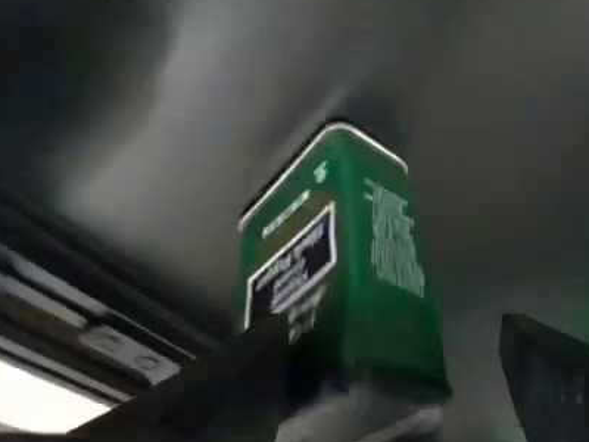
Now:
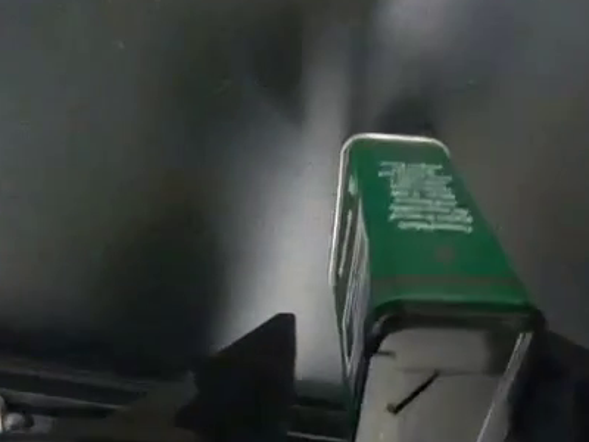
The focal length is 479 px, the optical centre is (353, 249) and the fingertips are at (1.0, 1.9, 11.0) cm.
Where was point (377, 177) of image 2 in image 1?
[363, 199]
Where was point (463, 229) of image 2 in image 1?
[419, 293]
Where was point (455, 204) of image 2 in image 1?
[414, 259]
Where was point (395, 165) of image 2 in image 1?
[375, 187]
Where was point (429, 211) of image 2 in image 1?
[398, 263]
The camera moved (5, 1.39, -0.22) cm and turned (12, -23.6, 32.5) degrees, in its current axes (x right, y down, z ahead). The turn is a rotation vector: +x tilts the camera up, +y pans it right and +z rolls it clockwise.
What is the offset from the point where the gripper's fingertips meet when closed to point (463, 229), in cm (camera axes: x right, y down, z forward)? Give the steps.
In image 1: (419, 293)
Lens distortion: small
Without the rotation = (419, 293) rotated by (-12, 23.6, -32.5) degrees = (691, 294)
Shift in x = 691 - 463 = 228 px
Pixels from centre = 691 - 353 = 338 px
Depth = (focal length * move right - pixels from centre * move ahead) / shift = (479 * 5 - 338 * (-0.22)) / 228 = (2395 - (-74.36)) / 228 = 2469.36 / 228 = 10.8 cm
Right of the camera = (x - centre x) * depth / focal length = (463 - 353) * 10.8 / 479 = 2.5 cm
Down from the camera = (y - centre y) * depth / focal length = (229 - 249) * 10.8 / 479 = -0.5 cm
From the fingertips = (right, down, depth) - fingertips = (2.5, -0.5, 10.8) - (1.0, 1.9, 11.0) = (1.5, -2.4, -0.2) cm
Would closing now pinch that exact spot? no
